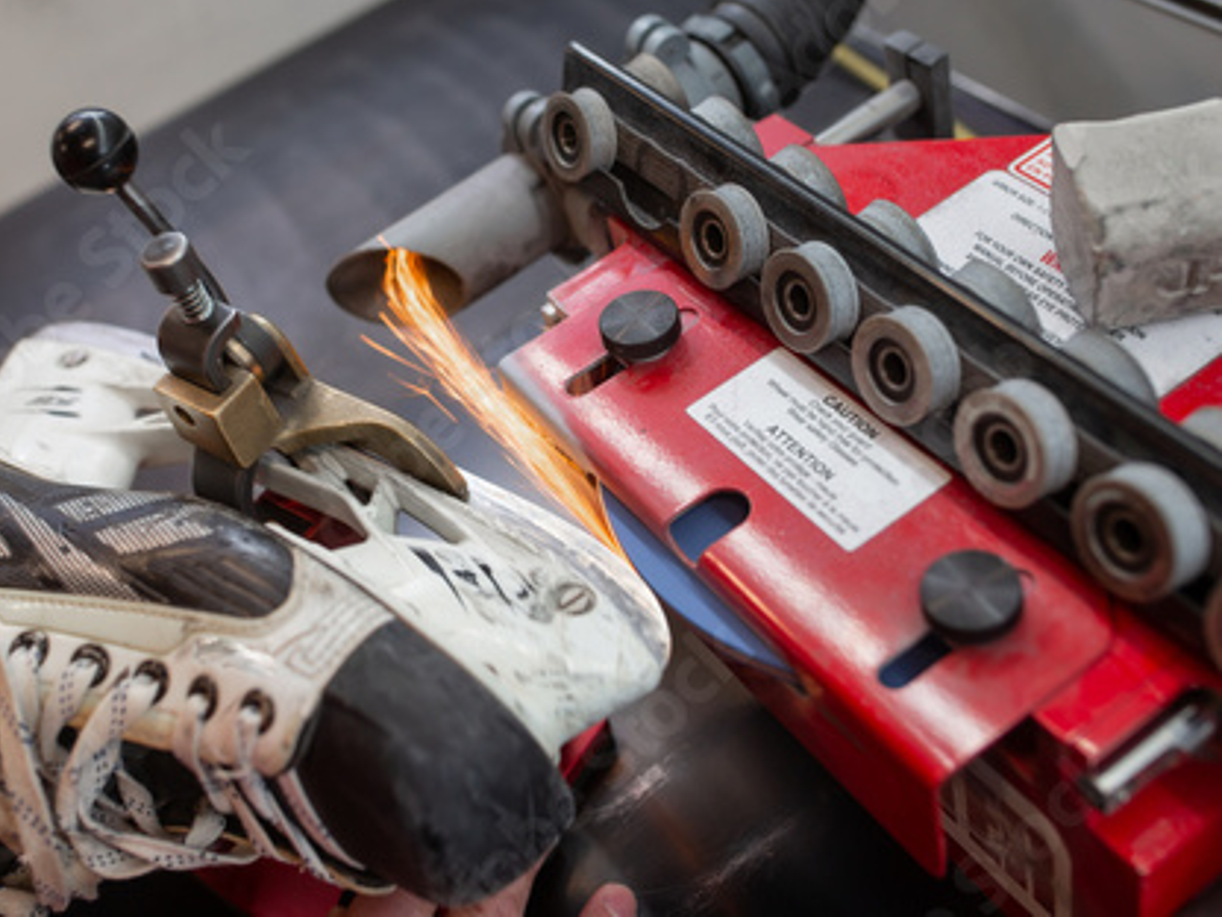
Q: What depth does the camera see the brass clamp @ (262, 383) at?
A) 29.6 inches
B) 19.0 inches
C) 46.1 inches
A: A
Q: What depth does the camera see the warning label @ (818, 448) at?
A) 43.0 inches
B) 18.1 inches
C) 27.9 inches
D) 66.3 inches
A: C
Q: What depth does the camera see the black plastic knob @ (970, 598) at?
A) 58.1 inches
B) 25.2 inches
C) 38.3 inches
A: B
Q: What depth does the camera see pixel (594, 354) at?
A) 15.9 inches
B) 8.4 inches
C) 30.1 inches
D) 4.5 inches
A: C
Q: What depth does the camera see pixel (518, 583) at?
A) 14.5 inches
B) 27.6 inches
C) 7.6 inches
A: B
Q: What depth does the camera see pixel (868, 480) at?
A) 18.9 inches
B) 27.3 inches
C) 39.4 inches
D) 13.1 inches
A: B
